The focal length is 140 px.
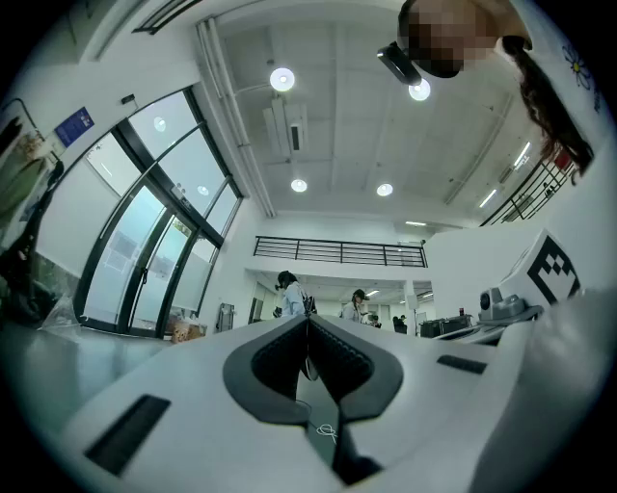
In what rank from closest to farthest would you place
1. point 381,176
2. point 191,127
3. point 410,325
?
point 191,127 < point 410,325 < point 381,176

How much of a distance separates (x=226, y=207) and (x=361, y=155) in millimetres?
4726

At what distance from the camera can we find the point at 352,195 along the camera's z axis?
19.925 ft

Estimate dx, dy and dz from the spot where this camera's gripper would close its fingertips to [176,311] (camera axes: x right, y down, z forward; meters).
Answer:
(-2.719, 1.341, 2.169)

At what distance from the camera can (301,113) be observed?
290.2 centimetres

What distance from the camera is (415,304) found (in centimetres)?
335.7

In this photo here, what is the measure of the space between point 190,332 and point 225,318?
4.285 ft

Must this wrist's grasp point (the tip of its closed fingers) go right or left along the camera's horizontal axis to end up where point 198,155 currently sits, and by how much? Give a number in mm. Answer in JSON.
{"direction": "left", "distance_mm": 2436}

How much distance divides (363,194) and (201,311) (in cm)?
708.3

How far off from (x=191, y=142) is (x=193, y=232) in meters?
1.980

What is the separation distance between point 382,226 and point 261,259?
15.715ft

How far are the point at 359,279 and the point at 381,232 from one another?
2.207 m

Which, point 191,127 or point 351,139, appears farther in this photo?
point 351,139

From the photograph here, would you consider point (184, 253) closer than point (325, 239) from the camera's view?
Yes

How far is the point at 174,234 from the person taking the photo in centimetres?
224.1

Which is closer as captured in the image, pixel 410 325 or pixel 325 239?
pixel 410 325

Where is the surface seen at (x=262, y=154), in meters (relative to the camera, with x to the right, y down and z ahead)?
(-1.585, -3.209, 4.591)

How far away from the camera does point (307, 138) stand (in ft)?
11.710

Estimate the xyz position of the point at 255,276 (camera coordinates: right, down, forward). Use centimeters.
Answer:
(-206.2, 129.4, 560.6)

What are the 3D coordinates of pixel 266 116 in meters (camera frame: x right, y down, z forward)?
(-1.049, -3.292, 2.974)

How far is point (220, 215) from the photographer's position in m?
3.709

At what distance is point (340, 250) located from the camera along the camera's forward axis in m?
4.971

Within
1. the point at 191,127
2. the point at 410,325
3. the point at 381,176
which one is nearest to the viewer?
the point at 191,127

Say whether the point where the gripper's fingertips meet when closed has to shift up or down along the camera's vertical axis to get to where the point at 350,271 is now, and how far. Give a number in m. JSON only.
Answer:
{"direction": "down", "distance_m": 0.790}

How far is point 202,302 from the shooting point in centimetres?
298.3

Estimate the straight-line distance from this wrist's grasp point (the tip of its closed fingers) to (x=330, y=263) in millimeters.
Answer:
4669

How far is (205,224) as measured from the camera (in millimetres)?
3047
